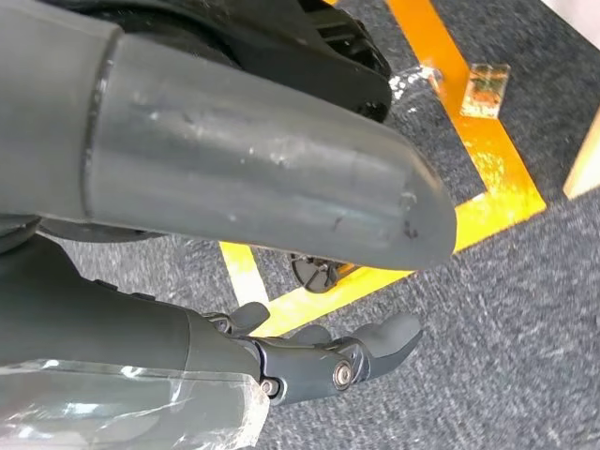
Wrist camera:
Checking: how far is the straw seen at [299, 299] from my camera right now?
I don't see any straw in this image.

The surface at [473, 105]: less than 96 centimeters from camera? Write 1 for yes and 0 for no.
1

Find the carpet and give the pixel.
[572, 309]

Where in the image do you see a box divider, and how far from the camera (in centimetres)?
The camera can't see the box divider from here.

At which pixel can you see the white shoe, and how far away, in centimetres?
I can't spot any white shoe.

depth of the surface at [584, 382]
52.2 centimeters

